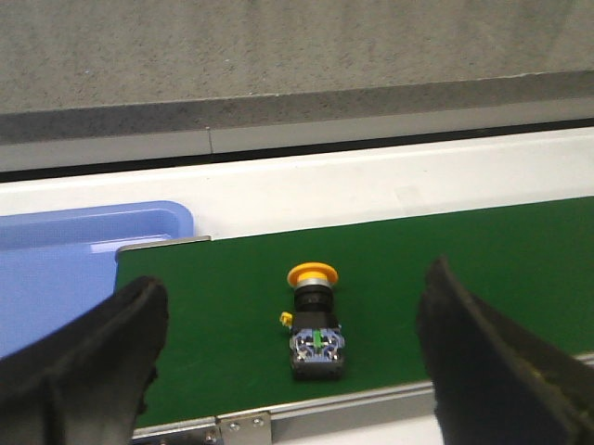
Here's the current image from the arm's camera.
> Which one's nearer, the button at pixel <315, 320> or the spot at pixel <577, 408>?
the spot at pixel <577, 408>
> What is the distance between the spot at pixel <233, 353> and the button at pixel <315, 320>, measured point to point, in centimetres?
6.4 cm
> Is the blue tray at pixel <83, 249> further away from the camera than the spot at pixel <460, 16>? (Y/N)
N
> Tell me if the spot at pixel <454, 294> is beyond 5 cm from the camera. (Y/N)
Y
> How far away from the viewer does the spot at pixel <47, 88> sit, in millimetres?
501 mm
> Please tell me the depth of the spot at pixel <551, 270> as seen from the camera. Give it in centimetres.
37.6 cm
